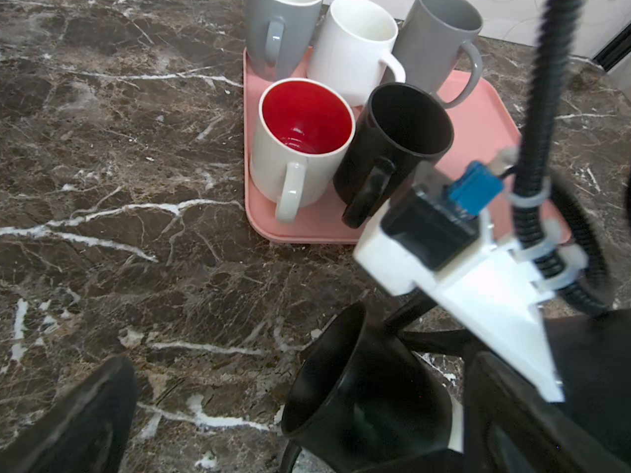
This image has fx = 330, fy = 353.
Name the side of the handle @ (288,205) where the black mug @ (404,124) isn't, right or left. left
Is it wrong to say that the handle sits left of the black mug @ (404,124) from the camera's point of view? no
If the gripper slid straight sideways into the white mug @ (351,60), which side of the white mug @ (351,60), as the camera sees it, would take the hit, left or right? left
